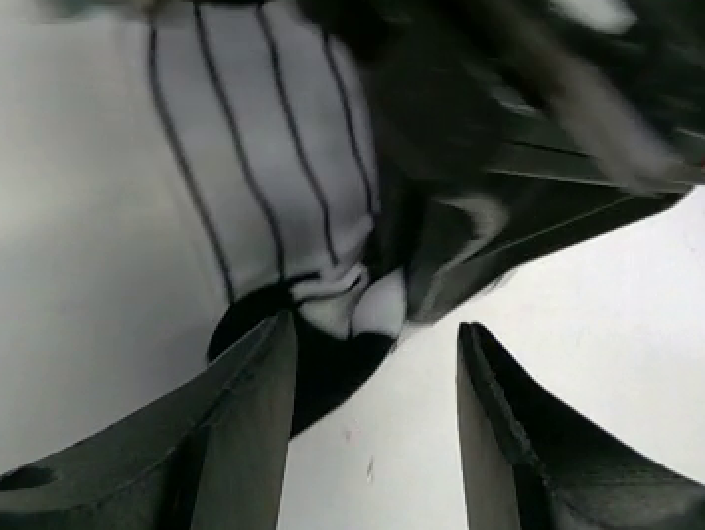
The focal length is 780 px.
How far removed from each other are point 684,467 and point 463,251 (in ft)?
0.735

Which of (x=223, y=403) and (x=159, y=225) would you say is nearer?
(x=223, y=403)

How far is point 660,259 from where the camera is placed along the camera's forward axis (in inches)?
12.33

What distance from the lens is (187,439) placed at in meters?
0.089

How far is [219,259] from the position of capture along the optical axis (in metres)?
0.206

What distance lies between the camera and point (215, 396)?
0.104 metres

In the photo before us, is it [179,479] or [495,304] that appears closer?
[179,479]

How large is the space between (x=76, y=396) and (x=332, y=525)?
0.083 meters

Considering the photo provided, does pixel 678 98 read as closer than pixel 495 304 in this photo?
Yes

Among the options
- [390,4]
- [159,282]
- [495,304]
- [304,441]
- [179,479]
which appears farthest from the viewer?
[495,304]

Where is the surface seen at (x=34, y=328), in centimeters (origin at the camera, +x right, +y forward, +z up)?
(-7.2, 18.1, -1.4)

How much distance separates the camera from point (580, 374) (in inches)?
11.19

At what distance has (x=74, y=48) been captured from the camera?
0.186 meters

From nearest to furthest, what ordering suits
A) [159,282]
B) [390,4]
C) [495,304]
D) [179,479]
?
[179,479], [390,4], [159,282], [495,304]

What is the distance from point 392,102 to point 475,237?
46mm

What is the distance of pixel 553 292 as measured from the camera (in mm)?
276

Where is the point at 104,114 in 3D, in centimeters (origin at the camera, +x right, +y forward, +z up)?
(-5.9, 19.0, 3.6)

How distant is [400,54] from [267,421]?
0.059 meters

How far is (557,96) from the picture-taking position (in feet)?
0.312

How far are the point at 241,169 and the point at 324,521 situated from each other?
102 mm

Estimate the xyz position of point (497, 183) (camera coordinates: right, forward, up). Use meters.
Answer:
(0.022, 0.116, 0.012)

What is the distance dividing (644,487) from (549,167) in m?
0.049

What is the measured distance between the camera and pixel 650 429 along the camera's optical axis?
0.308m
